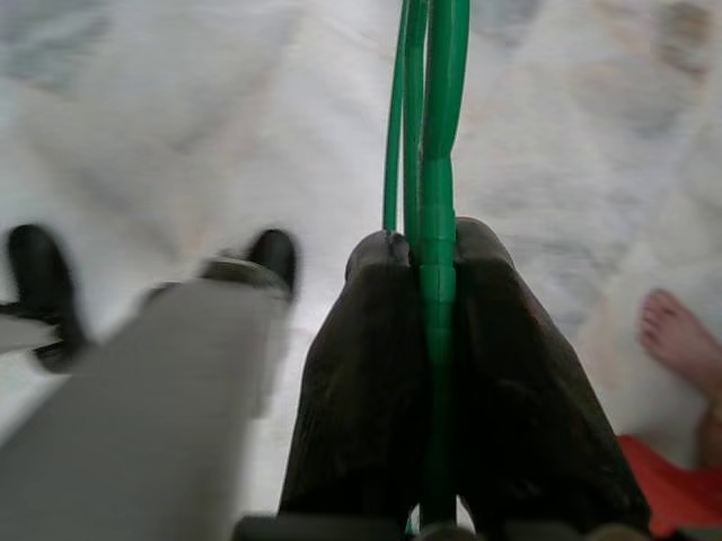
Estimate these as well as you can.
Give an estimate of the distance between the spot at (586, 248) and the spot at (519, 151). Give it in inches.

7.5 in

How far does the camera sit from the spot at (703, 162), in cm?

It's 77.3 cm away.

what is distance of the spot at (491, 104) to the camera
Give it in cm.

Depth: 62.3 cm.

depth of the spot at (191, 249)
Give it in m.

About 0.602 m from the camera.

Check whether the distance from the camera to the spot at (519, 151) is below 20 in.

No

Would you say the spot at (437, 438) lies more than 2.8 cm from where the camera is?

Yes

